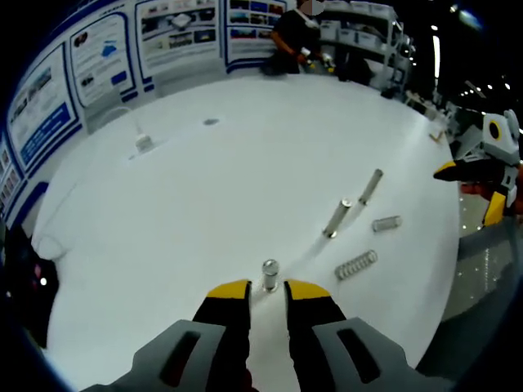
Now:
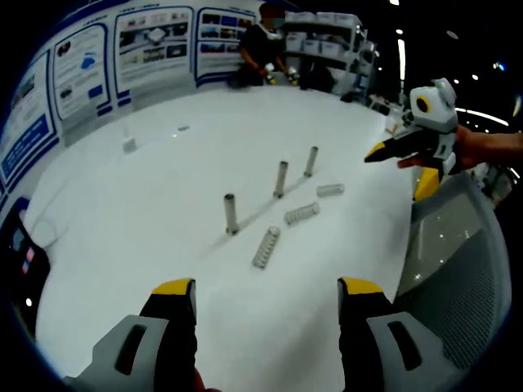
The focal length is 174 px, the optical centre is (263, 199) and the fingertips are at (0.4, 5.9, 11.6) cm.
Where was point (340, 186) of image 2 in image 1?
[396, 219]
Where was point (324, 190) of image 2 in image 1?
[380, 223]
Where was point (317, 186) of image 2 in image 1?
[373, 219]
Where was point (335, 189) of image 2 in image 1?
[391, 222]
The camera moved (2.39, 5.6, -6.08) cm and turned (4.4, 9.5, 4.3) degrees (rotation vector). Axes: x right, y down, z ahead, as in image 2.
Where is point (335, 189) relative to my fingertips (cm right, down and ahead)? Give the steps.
Same point in image 1: (391, 222)
Lens distortion: too large to triangulate
Depth by eye ~ 27.9 cm
Right of the camera ~ 12.2 cm
Down from the camera ~ -1.9 cm
Offset = (right, down, depth) - fingertips = (12.2, -1.9, 27.9) - (0.4, 5.9, 11.6) = (11.8, -7.8, 16.3) cm
Would the fingertips close on that exact spot? no
